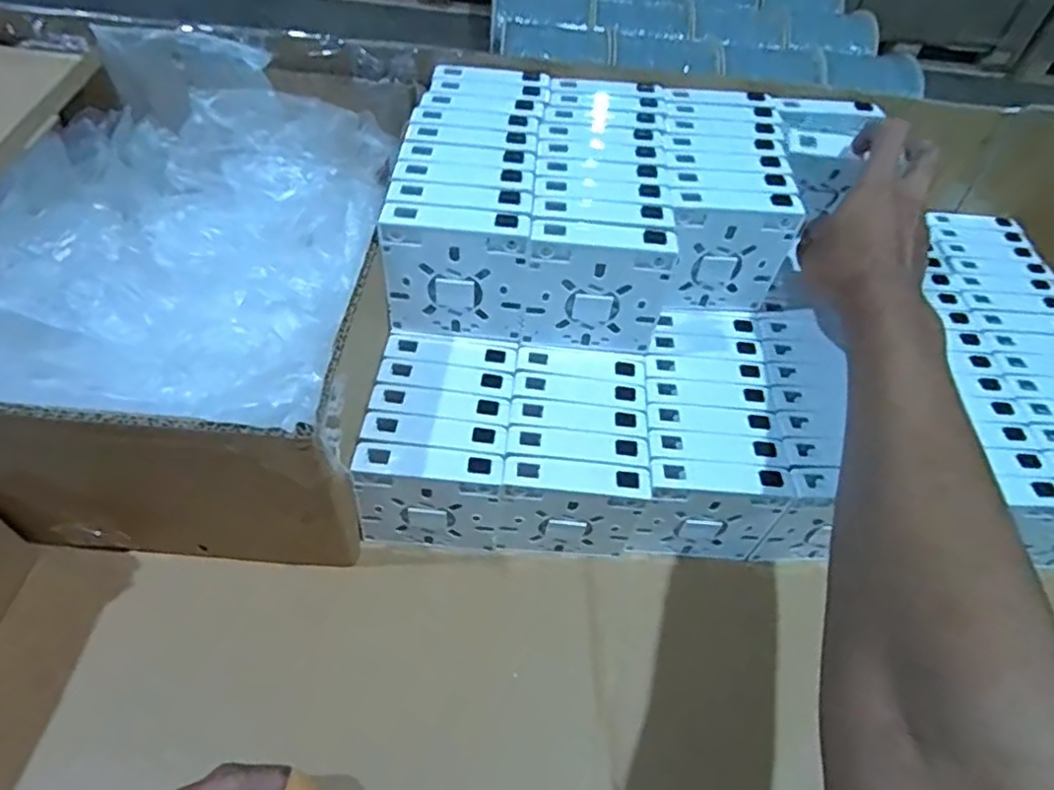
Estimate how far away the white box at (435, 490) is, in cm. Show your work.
Edges: (355, 491), (501, 504)
Actual size ≈ 9.1 cm
Size in the image = sqrt((501 - 355)^2 + (504 - 491)^2) = 147 px
Focal length ≈ 630 px
Depth = focal length * actual size / size in the image = 630 * 9.1 / 147 = 39.0 cm
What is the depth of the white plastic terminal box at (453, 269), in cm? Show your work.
Edges: (383, 267), (526, 267)
Actual size ≈ 8.9 cm
Size in the image = 526 - 383 = 143 px
Depth = focal length * actual size / size in the image = 630 * 8.9 / 143 = 39.2 cm
